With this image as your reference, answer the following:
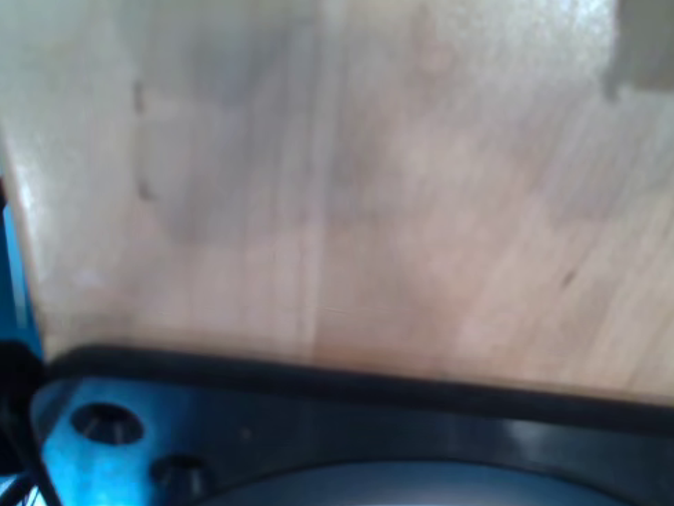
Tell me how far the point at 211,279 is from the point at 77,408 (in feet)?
0.11

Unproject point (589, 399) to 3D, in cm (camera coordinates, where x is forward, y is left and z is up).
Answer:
(13.5, -4.1, -2.4)

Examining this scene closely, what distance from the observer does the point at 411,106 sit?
0.10 m

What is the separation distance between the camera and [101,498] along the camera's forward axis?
15.1 centimetres

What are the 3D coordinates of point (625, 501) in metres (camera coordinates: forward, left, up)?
(0.142, -0.049, -0.042)

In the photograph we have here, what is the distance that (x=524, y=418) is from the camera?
0.13m

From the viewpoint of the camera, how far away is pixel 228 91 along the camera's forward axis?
102 millimetres

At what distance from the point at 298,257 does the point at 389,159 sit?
21mm

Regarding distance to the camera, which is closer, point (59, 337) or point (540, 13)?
point (540, 13)

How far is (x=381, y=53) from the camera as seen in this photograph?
0.319 ft

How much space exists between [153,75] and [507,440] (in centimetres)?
7.9

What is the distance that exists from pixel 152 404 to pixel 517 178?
67 millimetres

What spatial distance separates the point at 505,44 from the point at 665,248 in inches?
1.52

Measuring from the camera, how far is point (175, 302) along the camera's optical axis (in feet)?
0.41

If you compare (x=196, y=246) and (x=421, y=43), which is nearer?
(x=421, y=43)

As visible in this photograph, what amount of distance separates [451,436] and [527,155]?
51 millimetres

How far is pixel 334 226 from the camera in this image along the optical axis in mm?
114

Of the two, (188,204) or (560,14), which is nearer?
(560,14)

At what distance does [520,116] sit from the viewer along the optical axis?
10.2 centimetres

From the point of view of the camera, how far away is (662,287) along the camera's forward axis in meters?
0.12

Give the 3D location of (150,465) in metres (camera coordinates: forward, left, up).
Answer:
(0.144, 0.032, -0.037)
